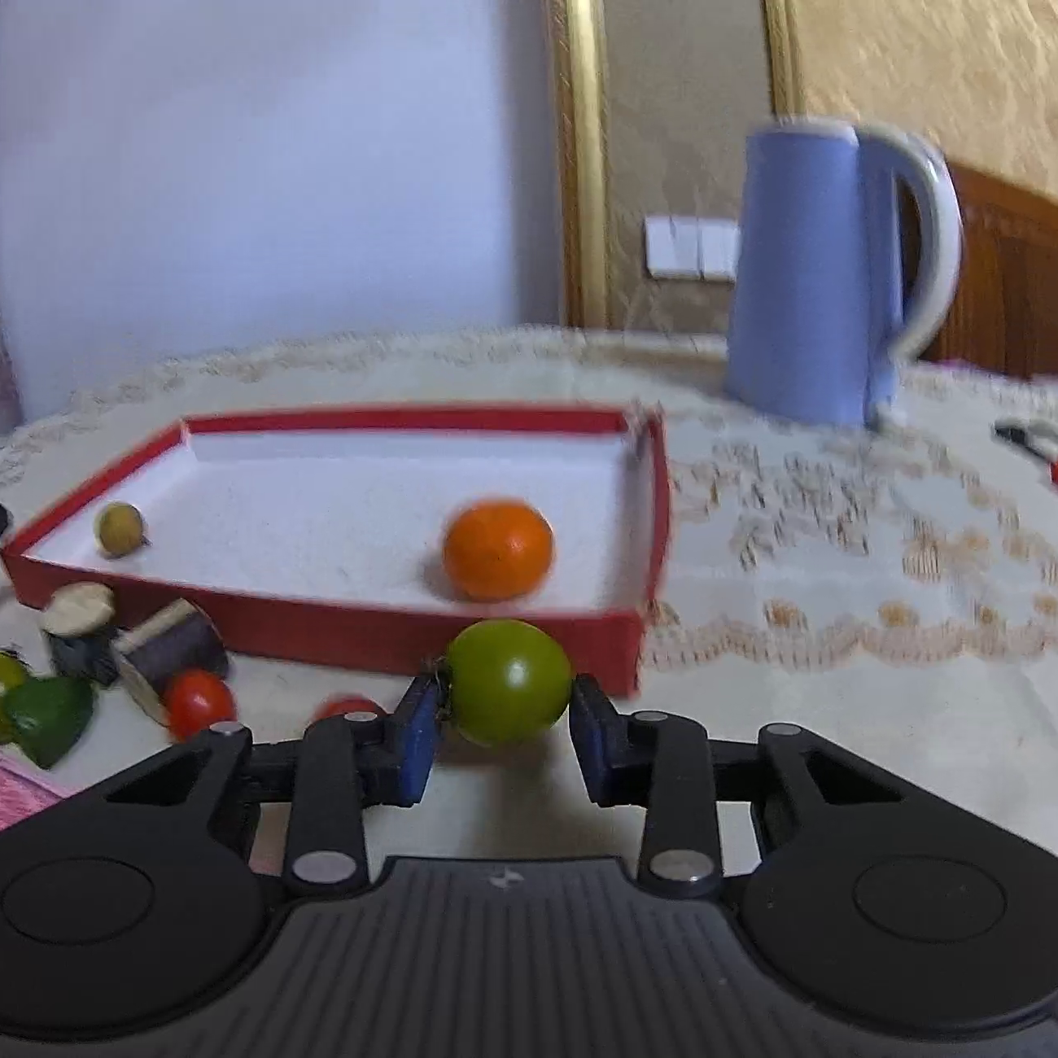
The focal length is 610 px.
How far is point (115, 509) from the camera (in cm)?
27.8
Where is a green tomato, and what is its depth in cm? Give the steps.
Pixel: (509, 682)
Endpoints: (504, 619), (517, 743)
Apparent size = √((517 - 504)² + (743 - 619)²) = 125 px
Actual size ≈ 2.8 cm
Depth = focal length × actual size / apparent size = 610 × 2.8 / 125 = 13.7 cm
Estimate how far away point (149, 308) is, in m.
0.98
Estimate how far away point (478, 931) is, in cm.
4.8
